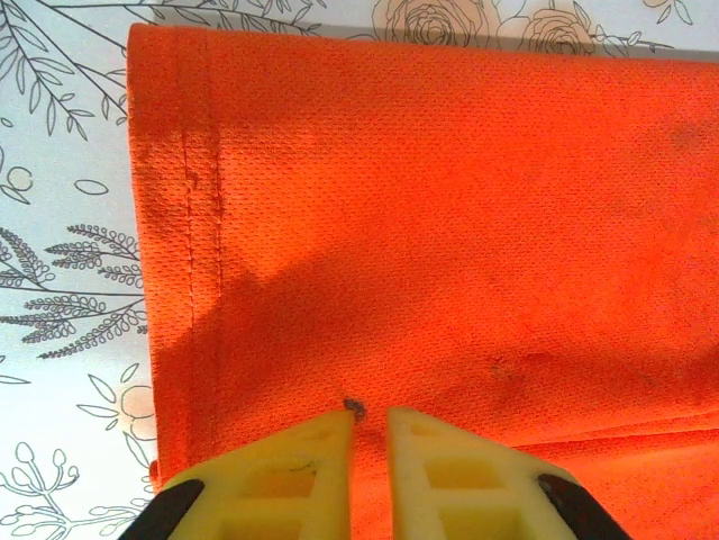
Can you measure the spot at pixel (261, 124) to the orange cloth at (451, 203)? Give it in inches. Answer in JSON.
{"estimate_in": 2.3}
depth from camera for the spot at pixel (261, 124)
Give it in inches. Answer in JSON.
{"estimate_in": 4.1}
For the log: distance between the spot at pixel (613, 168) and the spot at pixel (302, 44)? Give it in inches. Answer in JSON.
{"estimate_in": 4.1}
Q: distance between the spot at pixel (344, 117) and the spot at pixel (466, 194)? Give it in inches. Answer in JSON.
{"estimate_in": 1.7}
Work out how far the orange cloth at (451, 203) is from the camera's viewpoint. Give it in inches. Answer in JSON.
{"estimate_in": 5.0}
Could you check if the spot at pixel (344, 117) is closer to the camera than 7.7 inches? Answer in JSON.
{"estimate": true}
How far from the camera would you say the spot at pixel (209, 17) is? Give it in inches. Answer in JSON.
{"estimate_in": 4.6}
